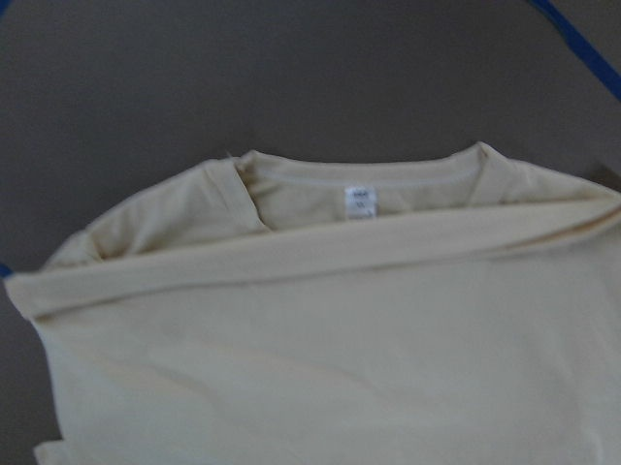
<question>Estimate the true distance between pixel (x=476, y=184) and pixel (x=80, y=90).</question>
<answer>28.0 cm</answer>
<question>distance from pixel (x=519, y=312) to pixel (x=347, y=129)?</question>
<answer>17.3 cm</answer>
<question>Please estimate how far pixel (x=398, y=219) lies from pixel (x=496, y=374).</question>
<answer>13.2 cm</answer>
<question>i need the depth for pixel (x=476, y=184)</question>
<answer>30.0 cm</answer>
<question>If I'm looking through this camera, how far away is pixel (x=80, y=90)?</question>
<answer>31.2 cm</answer>
<question>Guess how far pixel (x=519, y=312) is from the lens.</question>
<answer>31.0 cm</answer>
<question>Quick one: depth of pixel (x=347, y=129)?</question>
<answer>30.3 cm</answer>
